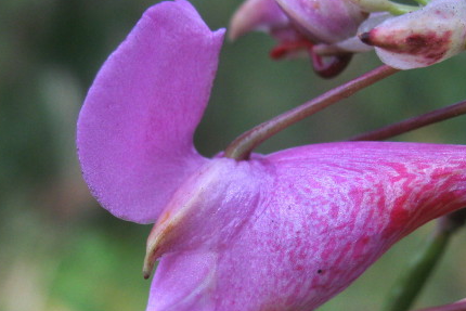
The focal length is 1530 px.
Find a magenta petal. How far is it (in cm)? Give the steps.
Pixel: (147, 112)
Edges: (112, 214), (183, 0)
Size in pixels = √((183 − 112)² + (214 − 0)²) = 225 px
Physical size ≈ 1.2 cm
Distance from the camera = focal length × physical size / size in pixels = 1530 × 1.2 / 225 = 8.2 cm
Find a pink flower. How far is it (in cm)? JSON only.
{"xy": [246, 221], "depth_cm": 8.6}
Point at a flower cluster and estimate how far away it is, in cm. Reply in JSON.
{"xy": [351, 14], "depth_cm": 8.8}
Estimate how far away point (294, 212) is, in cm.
8.4
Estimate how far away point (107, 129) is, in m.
0.084
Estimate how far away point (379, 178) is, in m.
0.084
